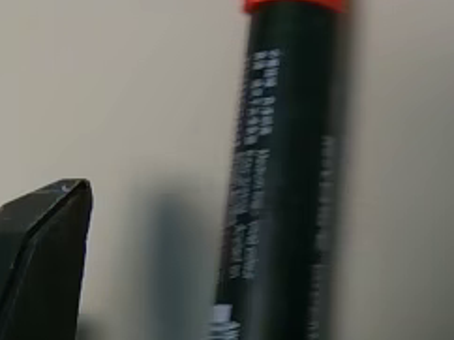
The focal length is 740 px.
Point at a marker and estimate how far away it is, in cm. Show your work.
Location: (265, 318)
Endpoints: (231, 176), (331, 187)
Apparent size = √((331 − 231)² + (187 − 176)²) = 101 px
Real size ≈ 1.7 cm
Depth = focal length × real size / apparent size = 740 × 1.7 / 101 = 12.5 cm
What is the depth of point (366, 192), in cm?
13.3
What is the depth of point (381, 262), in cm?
12.9
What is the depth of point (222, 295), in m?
0.118
